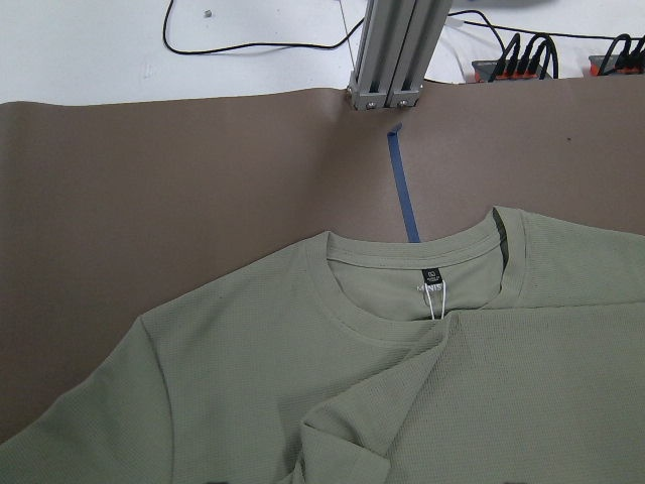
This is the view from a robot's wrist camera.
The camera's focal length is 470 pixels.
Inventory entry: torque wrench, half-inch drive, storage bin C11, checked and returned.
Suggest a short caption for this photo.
Partly folded green top on a brown surface
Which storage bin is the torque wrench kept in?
The torque wrench is kept in bin C11.
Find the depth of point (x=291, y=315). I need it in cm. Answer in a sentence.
Relative to the camera, point (x=291, y=315) sits at a depth of 38.1 centimetres.
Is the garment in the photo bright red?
No, it is a muted grey-green.
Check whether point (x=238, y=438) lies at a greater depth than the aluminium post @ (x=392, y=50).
no
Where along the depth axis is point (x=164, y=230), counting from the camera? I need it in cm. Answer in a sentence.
Along the camera's viewing axis, point (x=164, y=230) is 40.6 centimetres out.
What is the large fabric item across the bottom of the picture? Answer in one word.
Shirt
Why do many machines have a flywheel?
A flywheel stores rotational energy and helps keep the machine's speed steady.
